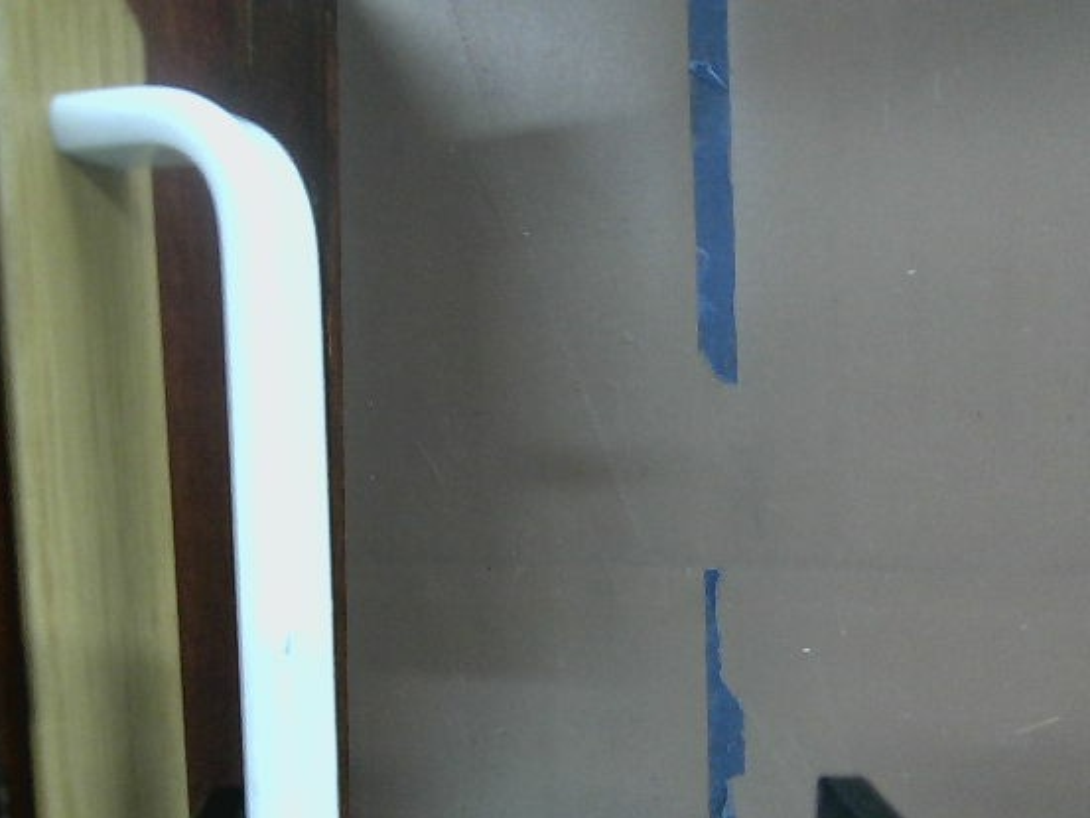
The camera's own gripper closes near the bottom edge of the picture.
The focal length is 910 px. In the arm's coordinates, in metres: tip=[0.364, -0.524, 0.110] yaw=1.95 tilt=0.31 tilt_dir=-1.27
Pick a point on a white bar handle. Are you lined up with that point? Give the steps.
White bar handle: pixel (129, 127)
Going straight down, the gripper lands at: (622, 647)
Offset right in the image: about -0.047 m
Offset up in the image: about 0.110 m
Image right, in the arm's axes = (cos(yaw), sin(yaw)) = (cos(1.95), sin(1.95)) = (-0.370, 0.929)
Image up, in the arm's axes = (-sin(yaw), cos(yaw)) = (-0.929, -0.370)
Move = offset right * image right + offset up * image up = -0.047 * (-0.370, 0.929) + 0.110 * (-0.929, -0.370) = (-0.085, -0.084) m
Goal = tip + move = (0.364, -0.524) + (-0.085, -0.084) = (0.279, -0.608) m
Distance to move = sqrt((-0.085)^2 + (-0.084)^2) = 0.120 m
Lined up (within 0.02 m)? 0.120 >= 0.02, so no
